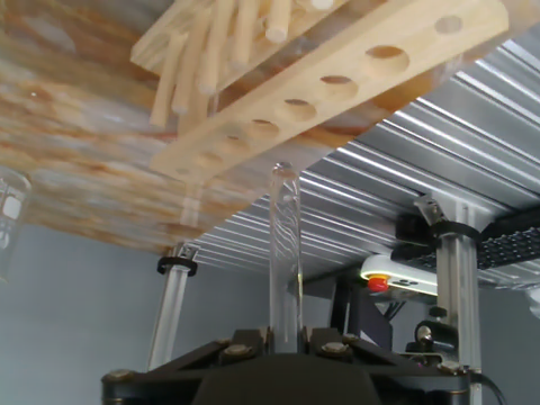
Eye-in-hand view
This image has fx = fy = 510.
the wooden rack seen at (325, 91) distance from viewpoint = 24 cm
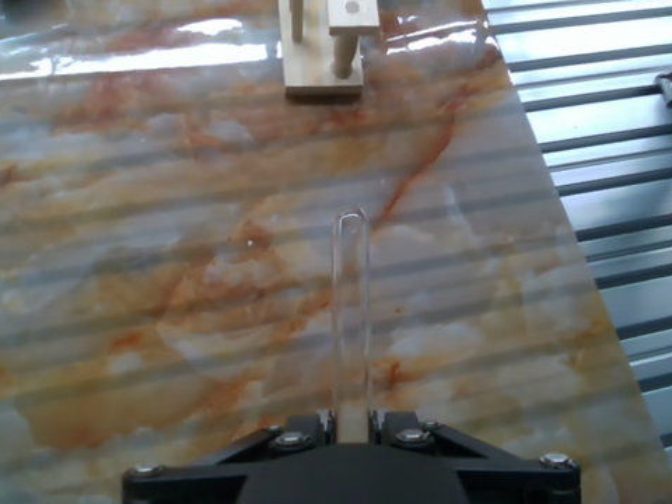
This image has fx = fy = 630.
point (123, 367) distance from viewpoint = 43 cm
